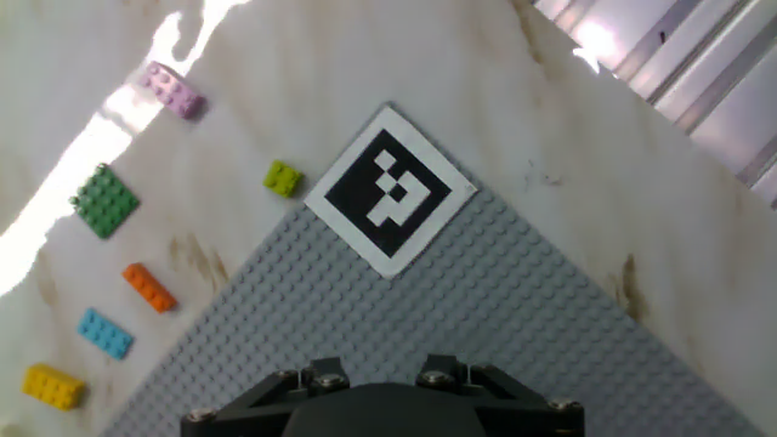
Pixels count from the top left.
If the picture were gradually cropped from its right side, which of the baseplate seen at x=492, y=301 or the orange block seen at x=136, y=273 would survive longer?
the orange block
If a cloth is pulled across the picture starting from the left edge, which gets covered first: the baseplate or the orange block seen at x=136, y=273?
the orange block
